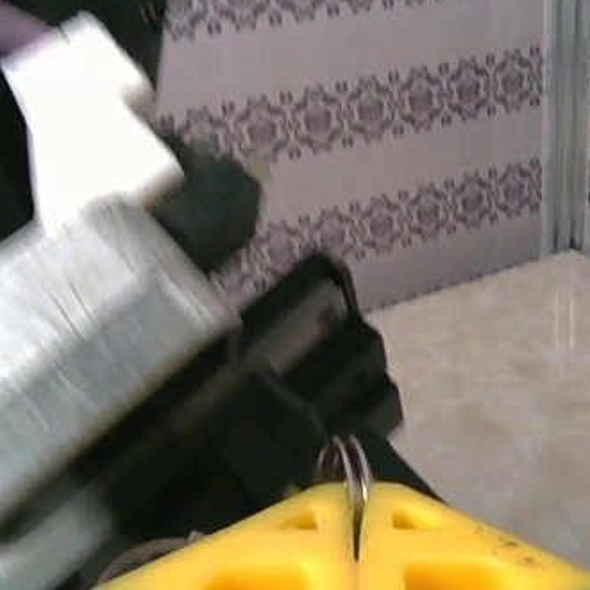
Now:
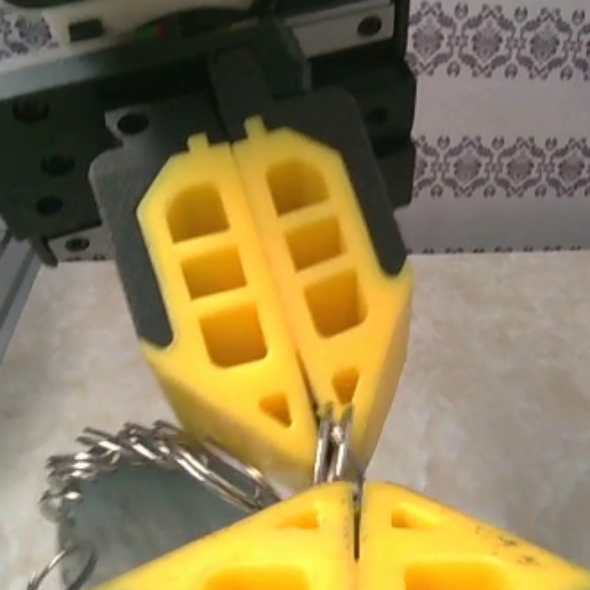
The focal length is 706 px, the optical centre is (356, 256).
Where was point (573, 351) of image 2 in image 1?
[473, 383]
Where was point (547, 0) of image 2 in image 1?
[362, 70]
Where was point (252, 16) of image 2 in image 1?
moved
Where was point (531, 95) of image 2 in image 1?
[373, 156]
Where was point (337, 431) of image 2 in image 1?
moved
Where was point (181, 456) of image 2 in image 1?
moved
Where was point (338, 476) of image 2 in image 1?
moved
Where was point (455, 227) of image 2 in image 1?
hidden
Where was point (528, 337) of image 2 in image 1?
[430, 382]
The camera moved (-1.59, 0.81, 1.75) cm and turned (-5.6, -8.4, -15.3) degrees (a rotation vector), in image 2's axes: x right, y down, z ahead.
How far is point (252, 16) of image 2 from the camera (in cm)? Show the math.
In image 1: it moved, so can't triangulate
Estimated depth ≈ 15.6 cm
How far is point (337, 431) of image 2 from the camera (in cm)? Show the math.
In image 1: it moved, so can't triangulate
Estimated depth ≈ 11.9 cm
